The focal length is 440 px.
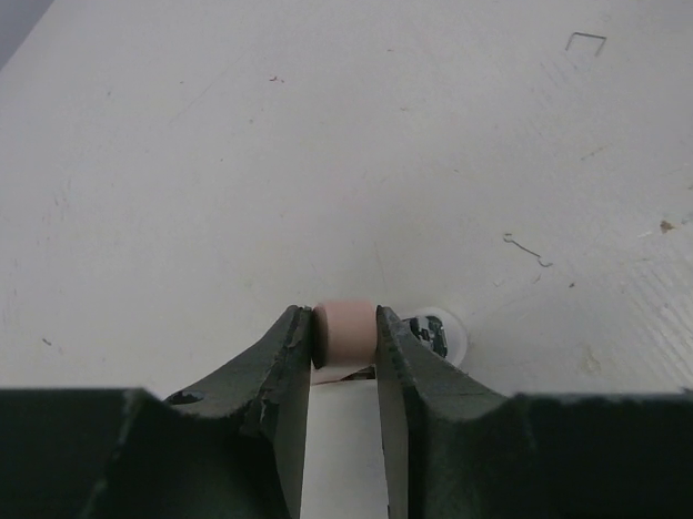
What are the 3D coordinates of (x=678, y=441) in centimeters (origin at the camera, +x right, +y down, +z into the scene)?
(2.4, 1.3, 3.1)

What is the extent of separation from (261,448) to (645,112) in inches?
6.78

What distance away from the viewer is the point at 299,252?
8.77 inches

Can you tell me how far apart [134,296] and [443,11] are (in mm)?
246

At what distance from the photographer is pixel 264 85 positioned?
10.15 inches

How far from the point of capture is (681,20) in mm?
156

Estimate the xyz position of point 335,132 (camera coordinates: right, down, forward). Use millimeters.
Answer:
(-6, -65, 225)

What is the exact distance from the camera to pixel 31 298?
352 mm

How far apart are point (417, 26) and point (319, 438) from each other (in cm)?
20.2

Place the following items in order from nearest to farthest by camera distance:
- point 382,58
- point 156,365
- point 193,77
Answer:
point 382,58 < point 156,365 < point 193,77

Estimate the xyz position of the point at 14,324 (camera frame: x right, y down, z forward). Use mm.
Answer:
(-278, 54, 359)

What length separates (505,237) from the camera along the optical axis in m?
0.173

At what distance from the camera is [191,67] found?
29.8 cm

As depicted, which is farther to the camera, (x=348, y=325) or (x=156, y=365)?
(x=156, y=365)

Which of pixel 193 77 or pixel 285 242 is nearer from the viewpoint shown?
pixel 285 242

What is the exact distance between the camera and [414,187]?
197 mm

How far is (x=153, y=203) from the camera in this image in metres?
0.291

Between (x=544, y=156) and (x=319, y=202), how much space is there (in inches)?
4.16

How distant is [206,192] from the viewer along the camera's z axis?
267 millimetres

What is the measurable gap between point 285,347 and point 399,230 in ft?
0.352

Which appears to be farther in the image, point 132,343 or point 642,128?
point 132,343

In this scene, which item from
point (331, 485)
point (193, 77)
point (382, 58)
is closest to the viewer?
point (331, 485)

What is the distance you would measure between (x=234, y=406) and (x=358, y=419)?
0.445ft
